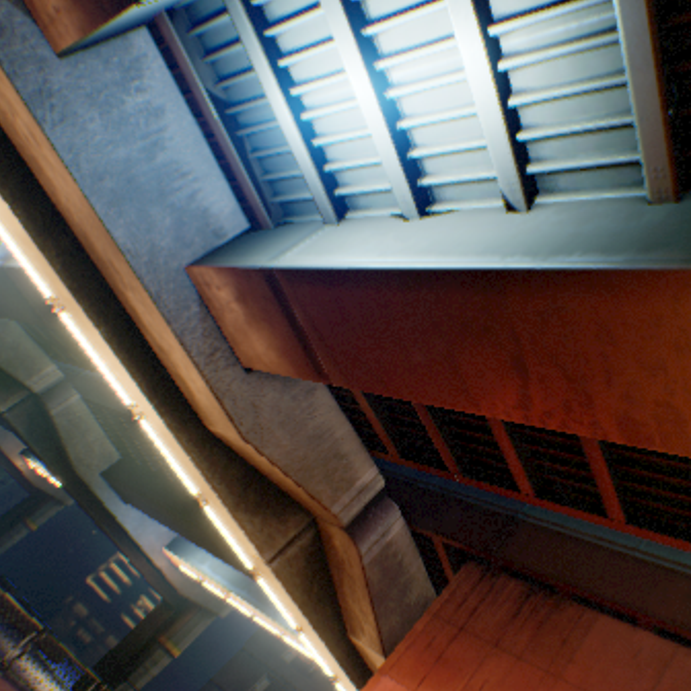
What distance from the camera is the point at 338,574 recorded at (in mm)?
15671

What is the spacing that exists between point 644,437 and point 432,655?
24.8 ft

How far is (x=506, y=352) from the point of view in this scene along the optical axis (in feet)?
23.5

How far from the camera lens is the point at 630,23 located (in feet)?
18.5

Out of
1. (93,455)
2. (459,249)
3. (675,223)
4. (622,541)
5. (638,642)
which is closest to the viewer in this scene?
(675,223)

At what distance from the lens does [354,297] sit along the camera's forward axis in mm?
8687

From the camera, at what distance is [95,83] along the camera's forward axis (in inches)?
422

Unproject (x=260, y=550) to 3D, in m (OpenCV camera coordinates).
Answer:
(-1.84, 4.64, 14.62)

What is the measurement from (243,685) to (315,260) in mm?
44471

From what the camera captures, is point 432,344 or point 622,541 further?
point 622,541

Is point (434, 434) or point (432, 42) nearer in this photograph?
point (432, 42)

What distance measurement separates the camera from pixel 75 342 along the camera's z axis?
89.0 feet

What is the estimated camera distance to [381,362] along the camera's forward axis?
916 cm

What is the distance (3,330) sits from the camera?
30618 mm

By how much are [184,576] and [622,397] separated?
113ft

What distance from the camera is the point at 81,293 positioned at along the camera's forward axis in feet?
39.8

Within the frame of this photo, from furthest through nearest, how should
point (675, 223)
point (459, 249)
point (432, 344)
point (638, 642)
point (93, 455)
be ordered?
1. point (93, 455)
2. point (638, 642)
3. point (432, 344)
4. point (459, 249)
5. point (675, 223)

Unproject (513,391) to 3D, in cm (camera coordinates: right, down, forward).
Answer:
(197, 56, 745)

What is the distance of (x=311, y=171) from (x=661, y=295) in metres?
5.91

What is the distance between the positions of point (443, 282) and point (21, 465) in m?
56.6

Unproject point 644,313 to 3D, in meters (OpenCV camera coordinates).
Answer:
(2.64, -0.27, 5.55)

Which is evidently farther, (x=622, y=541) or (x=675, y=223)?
(x=622, y=541)

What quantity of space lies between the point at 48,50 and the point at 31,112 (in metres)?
0.89
